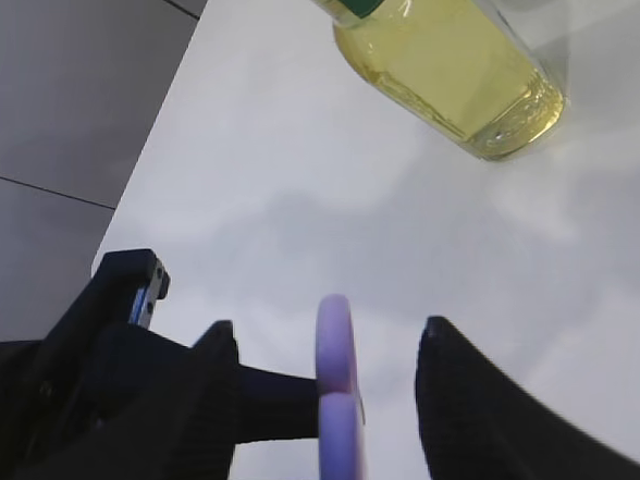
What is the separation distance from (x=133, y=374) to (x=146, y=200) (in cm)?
53.3

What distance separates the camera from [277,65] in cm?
52.1

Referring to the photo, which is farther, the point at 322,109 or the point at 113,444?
the point at 322,109

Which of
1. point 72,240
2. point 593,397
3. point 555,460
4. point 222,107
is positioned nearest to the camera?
point 555,460

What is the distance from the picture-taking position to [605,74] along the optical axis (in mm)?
291

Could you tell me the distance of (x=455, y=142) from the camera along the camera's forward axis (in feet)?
1.01

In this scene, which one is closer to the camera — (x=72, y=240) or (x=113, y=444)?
(x=113, y=444)

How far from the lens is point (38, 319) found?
3.381 ft

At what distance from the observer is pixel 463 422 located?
0.09 metres

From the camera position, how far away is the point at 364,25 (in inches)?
8.85

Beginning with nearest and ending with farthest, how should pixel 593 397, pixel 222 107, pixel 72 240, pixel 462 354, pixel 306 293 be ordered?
pixel 462 354 < pixel 593 397 < pixel 306 293 < pixel 222 107 < pixel 72 240

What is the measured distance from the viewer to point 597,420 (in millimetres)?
260

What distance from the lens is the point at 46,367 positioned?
0.15 m

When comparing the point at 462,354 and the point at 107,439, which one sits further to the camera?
the point at 462,354

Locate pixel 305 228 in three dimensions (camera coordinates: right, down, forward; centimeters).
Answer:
(-1.2, -1.0, 43.9)

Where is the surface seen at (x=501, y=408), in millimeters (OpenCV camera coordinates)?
(27, 25, 81)

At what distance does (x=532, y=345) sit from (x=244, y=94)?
387mm

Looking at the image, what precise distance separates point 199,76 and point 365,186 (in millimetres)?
326

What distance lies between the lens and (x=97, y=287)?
183 millimetres

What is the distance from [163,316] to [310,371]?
0.750 ft

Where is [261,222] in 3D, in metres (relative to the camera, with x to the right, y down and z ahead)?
(-0.053, -0.016, 0.483)

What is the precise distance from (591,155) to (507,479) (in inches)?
10.34

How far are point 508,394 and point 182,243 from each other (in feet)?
1.70
